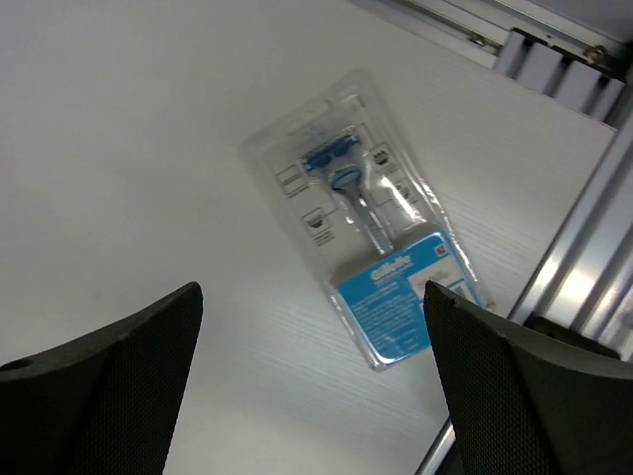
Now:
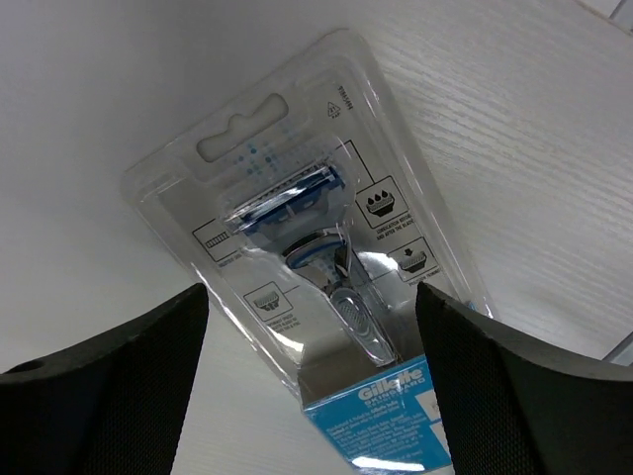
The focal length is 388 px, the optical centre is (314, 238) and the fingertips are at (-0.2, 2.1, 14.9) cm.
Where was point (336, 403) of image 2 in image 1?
[356, 282]
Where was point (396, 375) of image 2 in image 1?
[394, 260]
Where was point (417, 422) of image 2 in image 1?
[411, 300]
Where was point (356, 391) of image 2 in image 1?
[369, 272]
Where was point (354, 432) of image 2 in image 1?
[369, 309]
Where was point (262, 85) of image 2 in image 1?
[319, 96]
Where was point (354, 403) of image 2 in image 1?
[368, 282]
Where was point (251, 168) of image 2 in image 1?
[312, 138]
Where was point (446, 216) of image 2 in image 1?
[418, 165]
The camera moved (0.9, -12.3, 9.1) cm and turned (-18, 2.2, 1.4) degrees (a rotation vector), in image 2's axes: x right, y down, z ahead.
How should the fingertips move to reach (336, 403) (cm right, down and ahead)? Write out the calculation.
Match in image 1: (356, 282)
Lens distortion: small
With the camera's turn undone = (356, 282) rotated by (18, -2.2, -1.4) degrees = (341, 158)
Disparity in y = 158 - 403 = -245 px
Pixels from centre = 158 - 238 = -80 px
Depth = (focal length × move down - pixels from centre × move ahead) / disparity = (388 × (-12.3) - (-80) × 9.1) / (-245) = (-4772.4 - (-728)) / (-245) = -4044.4 / (-245) = 16.5 cm
Right of the camera = (x - centre x) × depth / focal length = (336 - 314) × 16.5 / 388 = 0.9 cm
Down from the camera = (y - centre y) × depth / focal length = (403 - 238) × 16.5 / 388 = 7.0 cm
From the fingertips = (right, down, depth) - fingertips = (0.9, 7.0, 16.5) - (-0.2, 2.1, 14.9) = (1.1, 4.9, 1.6) cm
Between the fingers? no
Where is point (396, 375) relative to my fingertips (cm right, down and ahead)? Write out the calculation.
Match in image 1: (394, 260)
Lens distortion: small
With the camera's turn undone = (394, 260) rotated by (18, -2.2, -1.4) degrees = (380, 134)
Disparity in y = 134 - 375 = -241 px
Pixels from centre = 134 - 238 = -104 px
Depth = (focal length × move down - pixels from centre × move ahead) / disparity = (388 × (-12.3) - (-104) × 9.1) / (-241) = (-4772.4 - (-946.4)) / (-241) = -3826 / (-241) = 15.9 cm
Right of the camera = (x - centre x) × depth / focal length = (396 - 314) × 15.9 / 388 = 3.4 cm
Down from the camera = (y - centre y) × depth / focal length = (375 - 238) × 15.9 / 388 = 5.6 cm
From the fingertips = (right, down, depth) - fingertips = (3.4, 5.6, 15.9) - (-0.2, 2.1, 14.9) = (3.6, 3.5, 1.0) cm
Between the fingers? no
